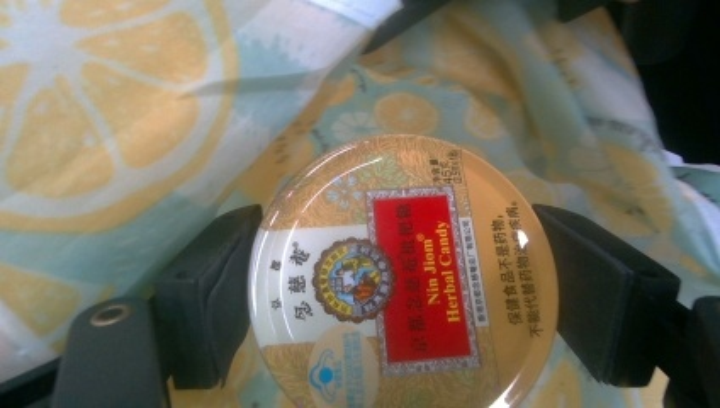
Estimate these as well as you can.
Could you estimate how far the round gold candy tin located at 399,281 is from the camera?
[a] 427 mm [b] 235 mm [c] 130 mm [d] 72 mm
[d] 72 mm

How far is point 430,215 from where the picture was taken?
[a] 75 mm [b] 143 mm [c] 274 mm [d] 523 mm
[a] 75 mm

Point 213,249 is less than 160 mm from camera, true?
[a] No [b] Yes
[b] Yes

